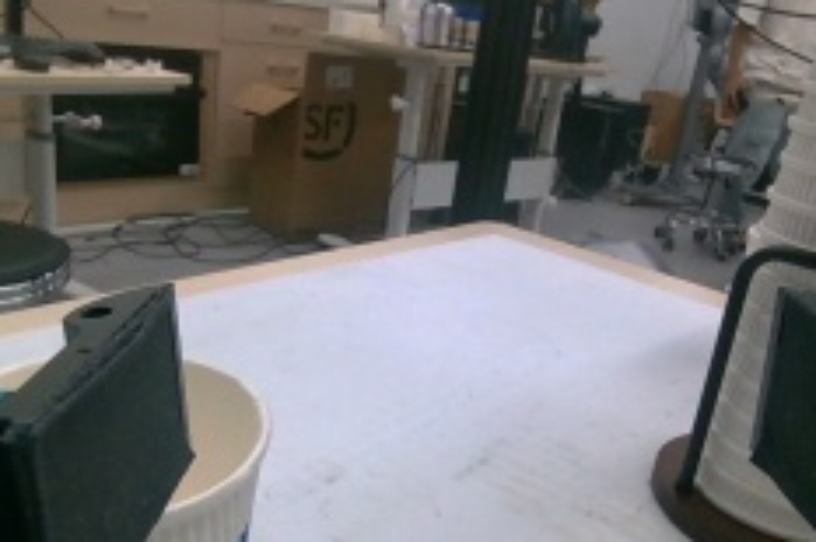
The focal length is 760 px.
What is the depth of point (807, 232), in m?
0.28
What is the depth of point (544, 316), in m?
0.55
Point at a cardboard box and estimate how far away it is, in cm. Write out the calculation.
Position in the image: (327, 124)
Opposite edges: (316, 54), (326, 228)
Size in pixels = sqrt((326 - 316)^2 + (228 - 54)^2) = 174 px
Actual size: about 60.1 cm
Depth = focal length * actual size / size in pixels = 760 * 60.1 / 174 = 262.5 cm
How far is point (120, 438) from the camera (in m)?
0.08
